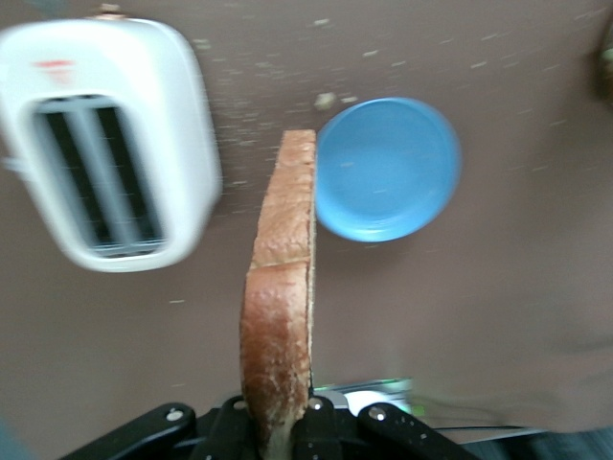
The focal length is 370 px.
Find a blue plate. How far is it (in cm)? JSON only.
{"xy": [388, 152], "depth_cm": 49.1}
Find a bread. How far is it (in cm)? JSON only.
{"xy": [278, 304], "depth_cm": 9.5}
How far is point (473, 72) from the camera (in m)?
0.456
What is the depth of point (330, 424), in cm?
10.5
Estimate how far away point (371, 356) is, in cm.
68.5
